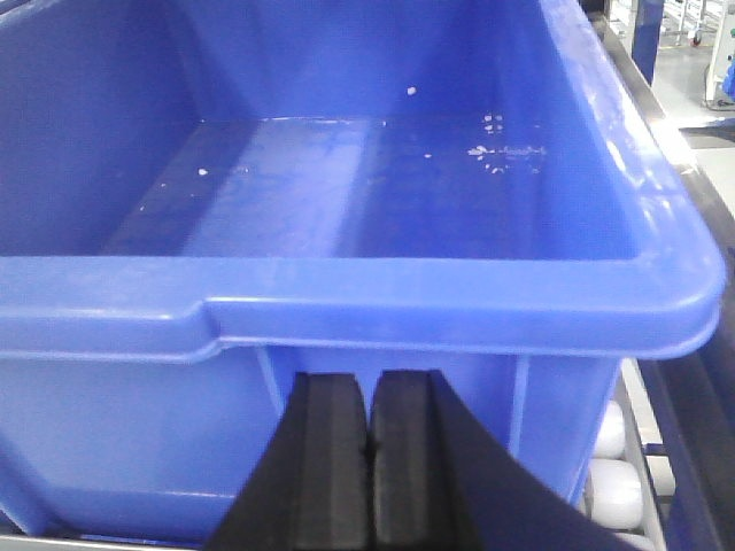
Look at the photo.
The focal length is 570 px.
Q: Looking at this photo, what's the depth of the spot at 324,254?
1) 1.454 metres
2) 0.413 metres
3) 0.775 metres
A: 2
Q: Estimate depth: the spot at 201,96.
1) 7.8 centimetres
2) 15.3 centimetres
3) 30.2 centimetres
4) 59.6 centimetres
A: 4
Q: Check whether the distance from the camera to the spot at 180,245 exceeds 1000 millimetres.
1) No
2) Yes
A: 1
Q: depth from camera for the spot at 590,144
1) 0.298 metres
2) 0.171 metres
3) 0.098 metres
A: 2
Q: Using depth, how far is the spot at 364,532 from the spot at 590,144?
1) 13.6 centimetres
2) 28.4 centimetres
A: 1
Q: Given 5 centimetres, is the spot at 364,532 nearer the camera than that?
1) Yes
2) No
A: 2
